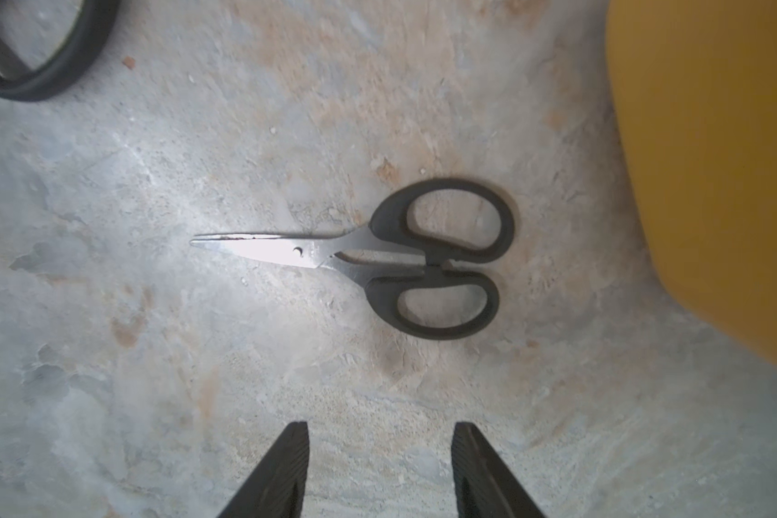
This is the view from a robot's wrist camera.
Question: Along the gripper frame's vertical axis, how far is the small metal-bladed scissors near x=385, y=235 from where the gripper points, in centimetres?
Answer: up: 4 cm

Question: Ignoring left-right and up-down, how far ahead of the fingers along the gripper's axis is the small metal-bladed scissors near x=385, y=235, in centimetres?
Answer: 5 cm

